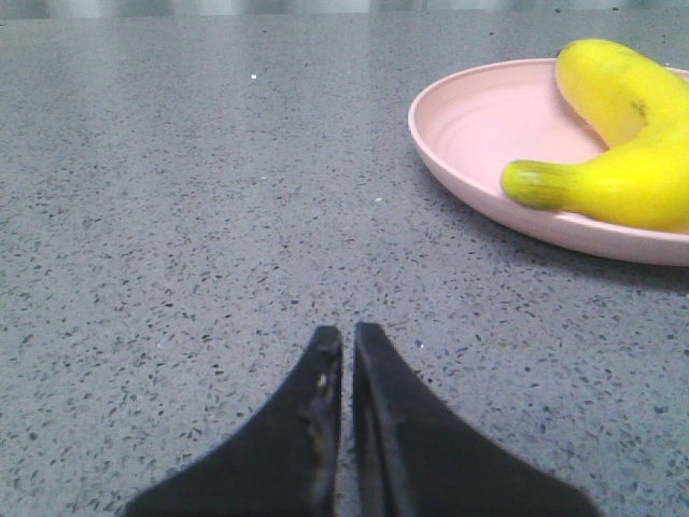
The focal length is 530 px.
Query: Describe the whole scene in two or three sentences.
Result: A pink plate holding yellow banana-like fruit sits on the right side of a grey speckled countertop. The rest of the surface is mostly clear. The dark fingers of a gripper reach in from the bottom of the picture.
Query: Which one's nearer, the point @ x=624, y=147 or the spot at x=474, y=350?
Result: The spot at x=474, y=350
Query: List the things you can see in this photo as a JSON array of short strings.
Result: ["pink plate", "yellow banana-like fruit", "grey speckled countertop", "dark gripper fingers"]
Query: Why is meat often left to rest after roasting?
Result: Resting lets the juices settle, so less liquid runs out when the meat is cut.
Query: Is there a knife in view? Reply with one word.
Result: No
